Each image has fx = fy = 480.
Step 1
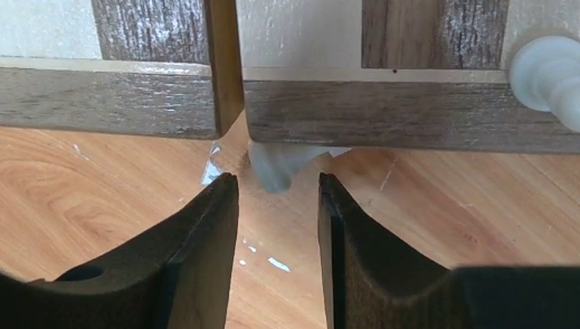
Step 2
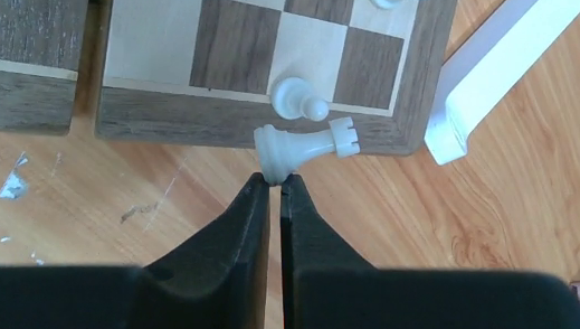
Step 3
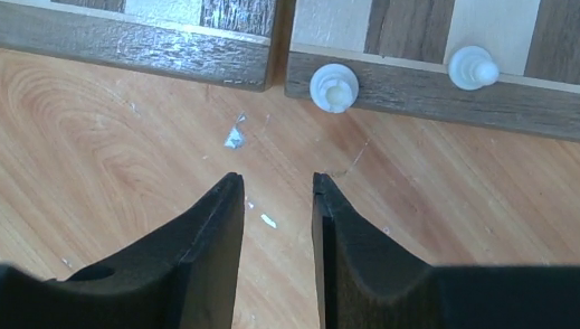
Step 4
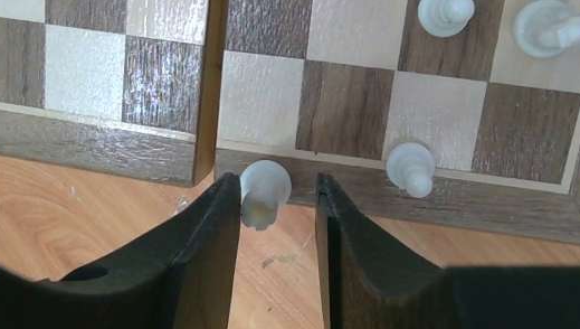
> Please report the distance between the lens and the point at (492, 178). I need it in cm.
16.1 centimetres.
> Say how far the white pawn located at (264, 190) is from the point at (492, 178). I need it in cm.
7.6 centimetres.
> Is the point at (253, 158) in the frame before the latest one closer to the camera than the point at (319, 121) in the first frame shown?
No.
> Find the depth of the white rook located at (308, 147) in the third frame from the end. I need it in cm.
13.3 centimetres.
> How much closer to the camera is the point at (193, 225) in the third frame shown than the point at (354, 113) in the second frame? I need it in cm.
9.9 centimetres.
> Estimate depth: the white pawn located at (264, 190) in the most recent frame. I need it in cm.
16.0 centimetres.
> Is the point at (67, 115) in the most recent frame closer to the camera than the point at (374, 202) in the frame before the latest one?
Yes.
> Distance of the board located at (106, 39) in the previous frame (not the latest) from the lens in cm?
18.4 centimetres.
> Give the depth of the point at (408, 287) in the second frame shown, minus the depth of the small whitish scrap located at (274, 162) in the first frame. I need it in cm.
-11.2 centimetres.
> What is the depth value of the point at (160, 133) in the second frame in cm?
16.3 centimetres.
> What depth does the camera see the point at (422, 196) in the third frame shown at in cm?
21.7 centimetres.
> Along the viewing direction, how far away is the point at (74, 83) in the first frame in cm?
12.1 centimetres.
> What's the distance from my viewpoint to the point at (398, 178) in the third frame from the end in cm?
26.0 centimetres.
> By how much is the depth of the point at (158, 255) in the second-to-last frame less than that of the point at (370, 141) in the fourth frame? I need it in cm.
7.7 centimetres.
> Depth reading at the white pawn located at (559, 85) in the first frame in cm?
8.5 centimetres.
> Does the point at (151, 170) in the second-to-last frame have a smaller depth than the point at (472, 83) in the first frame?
No.
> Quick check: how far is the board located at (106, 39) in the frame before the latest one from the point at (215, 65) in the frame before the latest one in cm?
4.4 centimetres.
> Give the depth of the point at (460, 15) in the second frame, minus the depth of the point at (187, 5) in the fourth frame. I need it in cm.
8.7 centimetres.
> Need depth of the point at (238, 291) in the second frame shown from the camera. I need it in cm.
6.8 centimetres.
